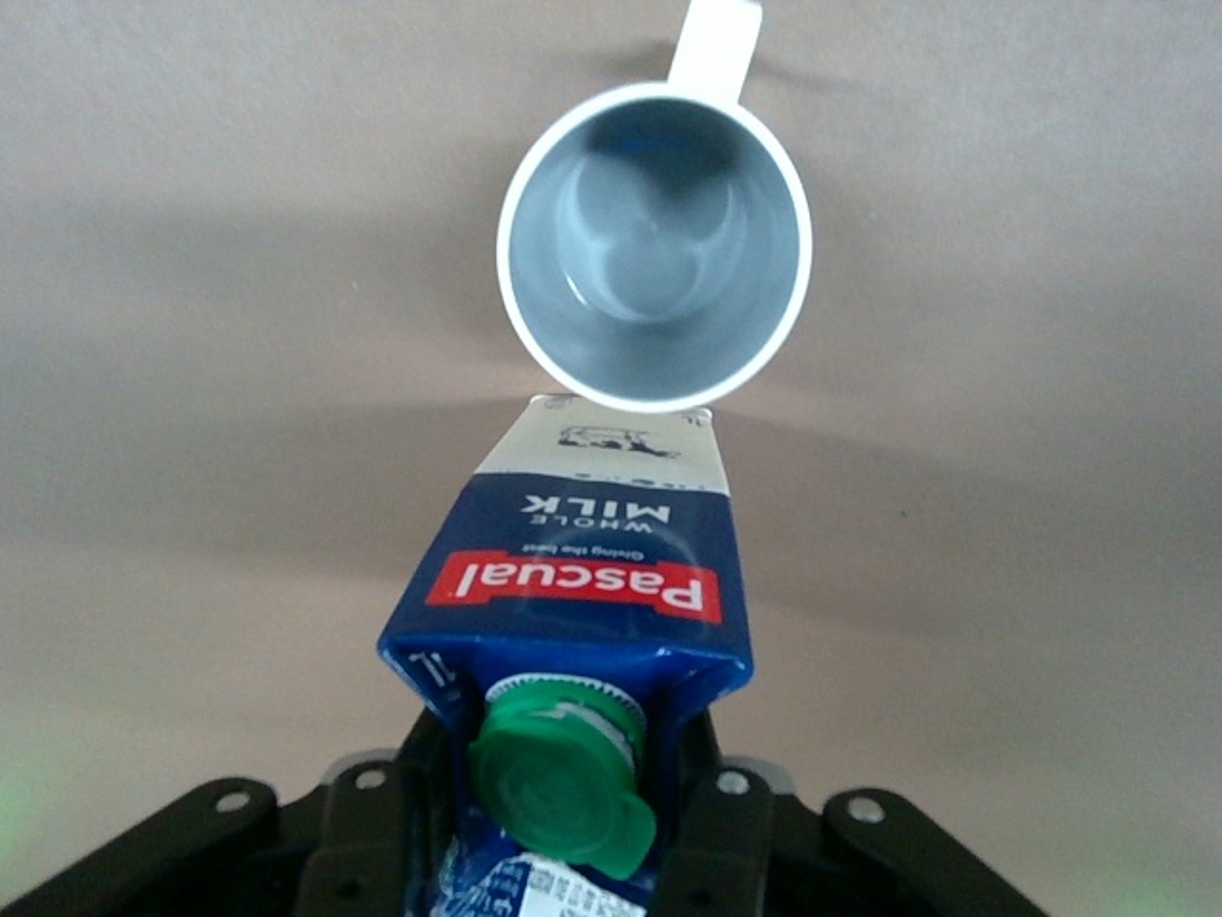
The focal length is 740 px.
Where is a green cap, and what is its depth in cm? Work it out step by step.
Location: (554, 755)
Edges: (478, 738), (635, 789)
Span in the image = √((635 − 478)² + (789 − 738)²) = 165 px
Real span ≈ 2.8 cm
Depth = focal length × real span ÷ span in the image = 740 × 2.8 ÷ 165 = 12.6 cm
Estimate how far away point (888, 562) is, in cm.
32.7
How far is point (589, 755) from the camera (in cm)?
12.1
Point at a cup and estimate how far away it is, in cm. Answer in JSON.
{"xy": [655, 237], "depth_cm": 27.7}
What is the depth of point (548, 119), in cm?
26.6
